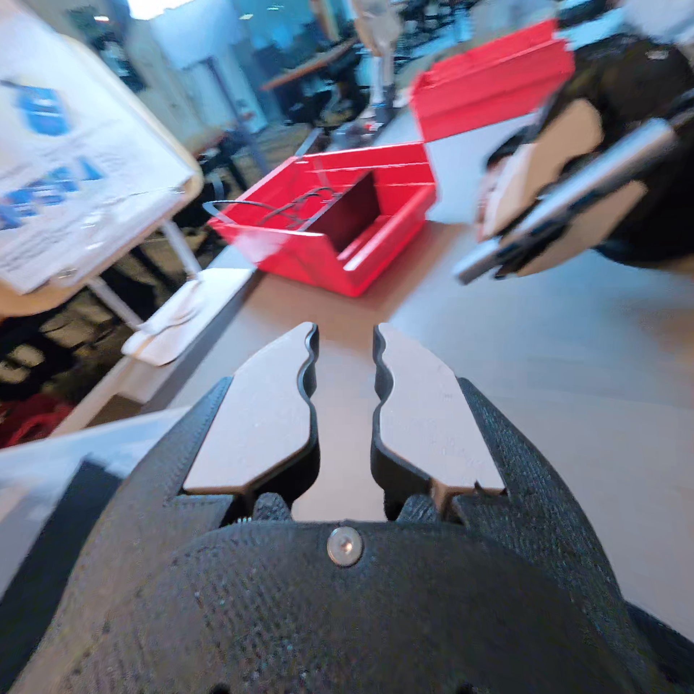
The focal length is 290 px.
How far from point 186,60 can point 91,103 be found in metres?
0.31

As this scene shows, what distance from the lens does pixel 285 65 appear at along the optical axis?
3040 mm

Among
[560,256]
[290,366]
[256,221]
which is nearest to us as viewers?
[290,366]

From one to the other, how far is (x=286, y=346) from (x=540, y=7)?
5.376ft

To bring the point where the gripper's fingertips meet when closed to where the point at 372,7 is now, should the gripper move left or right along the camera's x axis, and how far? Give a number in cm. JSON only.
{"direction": "right", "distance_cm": 7.5}

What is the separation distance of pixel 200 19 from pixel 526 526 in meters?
0.91

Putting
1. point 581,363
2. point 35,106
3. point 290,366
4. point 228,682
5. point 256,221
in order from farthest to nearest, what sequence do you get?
point 256,221 > point 35,106 > point 581,363 > point 290,366 > point 228,682

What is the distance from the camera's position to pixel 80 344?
2.17 meters

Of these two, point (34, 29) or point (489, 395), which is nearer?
point (489, 395)

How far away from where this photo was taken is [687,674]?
125 millimetres

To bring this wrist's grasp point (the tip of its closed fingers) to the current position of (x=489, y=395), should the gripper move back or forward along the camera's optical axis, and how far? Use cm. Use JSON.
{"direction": "forward", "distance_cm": 10.5}

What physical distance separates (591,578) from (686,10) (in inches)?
38.67

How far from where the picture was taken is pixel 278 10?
4396 millimetres

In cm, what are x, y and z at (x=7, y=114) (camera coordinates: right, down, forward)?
(-39.4, -27.0, 33.8)

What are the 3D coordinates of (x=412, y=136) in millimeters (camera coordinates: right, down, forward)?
(169, -538, 744)

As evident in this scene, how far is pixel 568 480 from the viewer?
19.5 cm

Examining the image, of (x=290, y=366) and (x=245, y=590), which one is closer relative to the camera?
(x=245, y=590)

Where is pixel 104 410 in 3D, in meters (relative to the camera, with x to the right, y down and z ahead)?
(-0.357, 0.094, 0.428)

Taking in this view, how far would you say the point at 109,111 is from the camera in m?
0.40

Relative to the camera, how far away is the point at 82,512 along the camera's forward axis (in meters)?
0.24

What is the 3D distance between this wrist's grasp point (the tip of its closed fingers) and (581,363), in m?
0.22

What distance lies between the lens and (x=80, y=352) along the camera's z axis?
218.8 centimetres

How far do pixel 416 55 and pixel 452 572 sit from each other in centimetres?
647.0

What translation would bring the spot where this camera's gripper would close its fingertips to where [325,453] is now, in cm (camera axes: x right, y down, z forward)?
(-1.9, 10.7, 12.4)

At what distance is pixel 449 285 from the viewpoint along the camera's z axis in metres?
0.35

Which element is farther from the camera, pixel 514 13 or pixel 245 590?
pixel 514 13

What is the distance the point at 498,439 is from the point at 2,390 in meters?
2.39
